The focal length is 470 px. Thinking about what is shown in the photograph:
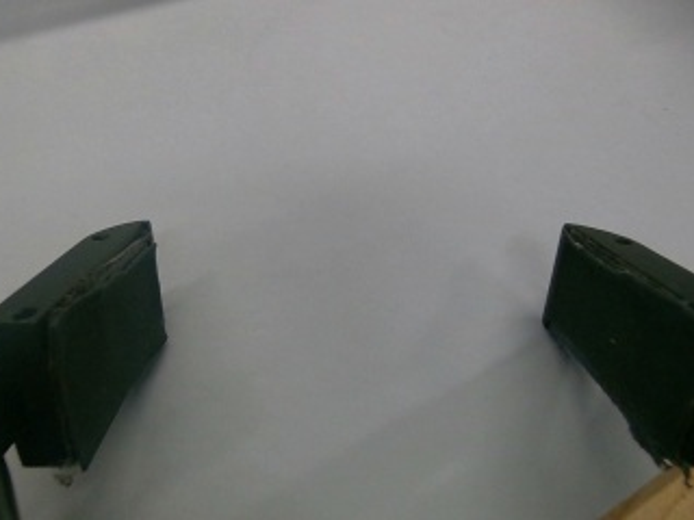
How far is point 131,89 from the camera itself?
0.142 metres

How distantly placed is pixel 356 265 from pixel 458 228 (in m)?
0.029

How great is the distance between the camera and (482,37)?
16.8 centimetres

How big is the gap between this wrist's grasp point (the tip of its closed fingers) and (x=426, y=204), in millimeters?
28

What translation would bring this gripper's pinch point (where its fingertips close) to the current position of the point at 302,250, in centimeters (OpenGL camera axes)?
(-1.0, -0.2, -0.5)

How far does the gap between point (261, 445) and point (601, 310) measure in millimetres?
64

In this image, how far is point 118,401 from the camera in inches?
2.90

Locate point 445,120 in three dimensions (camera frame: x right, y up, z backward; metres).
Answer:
(0.029, 0.042, -0.143)

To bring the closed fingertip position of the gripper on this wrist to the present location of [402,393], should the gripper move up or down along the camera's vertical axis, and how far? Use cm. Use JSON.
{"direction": "down", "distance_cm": 3.1}

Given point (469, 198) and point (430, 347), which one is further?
point (469, 198)

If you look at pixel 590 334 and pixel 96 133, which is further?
pixel 96 133

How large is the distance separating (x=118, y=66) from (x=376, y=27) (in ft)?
0.293

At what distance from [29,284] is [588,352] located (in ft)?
0.290

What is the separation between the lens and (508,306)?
108mm

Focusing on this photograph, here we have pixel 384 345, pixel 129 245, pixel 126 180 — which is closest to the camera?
pixel 129 245

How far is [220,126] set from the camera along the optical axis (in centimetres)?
13.5

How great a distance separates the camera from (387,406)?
0.308 ft

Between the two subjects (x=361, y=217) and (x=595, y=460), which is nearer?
(x=595, y=460)

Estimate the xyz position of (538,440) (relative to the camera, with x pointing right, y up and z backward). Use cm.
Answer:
(3.7, -3.5, -9.2)

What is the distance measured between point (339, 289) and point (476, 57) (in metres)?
0.103

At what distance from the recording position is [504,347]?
102 mm

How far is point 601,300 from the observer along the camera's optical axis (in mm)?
76

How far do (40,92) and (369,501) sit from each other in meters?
0.148

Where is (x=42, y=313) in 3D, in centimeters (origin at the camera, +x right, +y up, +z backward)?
(-3.9, -0.7, -5.8)

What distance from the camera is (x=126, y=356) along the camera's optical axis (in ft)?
0.250

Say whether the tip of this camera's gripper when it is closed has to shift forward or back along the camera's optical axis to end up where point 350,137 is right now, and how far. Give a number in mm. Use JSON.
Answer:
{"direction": "forward", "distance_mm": 28}

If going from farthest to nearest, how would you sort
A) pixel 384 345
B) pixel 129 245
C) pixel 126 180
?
pixel 126 180
pixel 384 345
pixel 129 245
